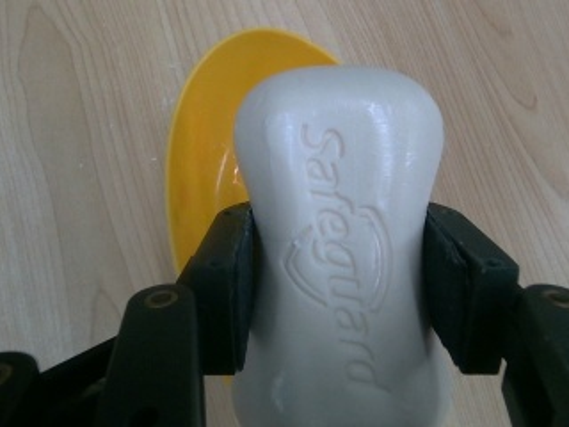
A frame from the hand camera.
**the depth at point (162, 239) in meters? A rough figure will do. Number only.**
0.17

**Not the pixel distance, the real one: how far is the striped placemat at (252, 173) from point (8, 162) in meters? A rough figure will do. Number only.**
no striped placemat visible

